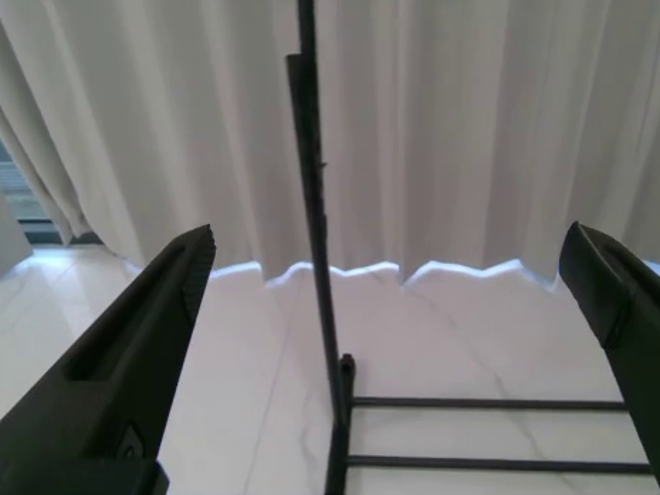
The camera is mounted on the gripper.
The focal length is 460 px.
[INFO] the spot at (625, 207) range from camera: 1174 millimetres
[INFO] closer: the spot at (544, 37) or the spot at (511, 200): The spot at (544, 37)
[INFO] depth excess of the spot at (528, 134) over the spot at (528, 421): 219 millimetres
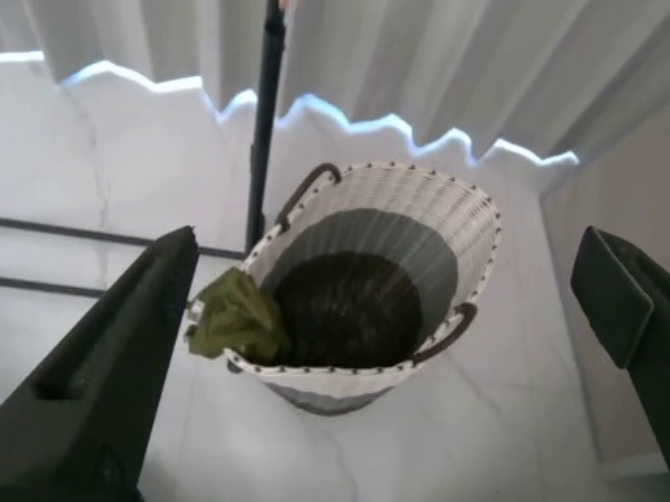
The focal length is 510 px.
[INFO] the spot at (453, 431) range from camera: 1125 millimetres
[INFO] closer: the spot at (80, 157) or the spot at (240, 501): The spot at (240, 501)
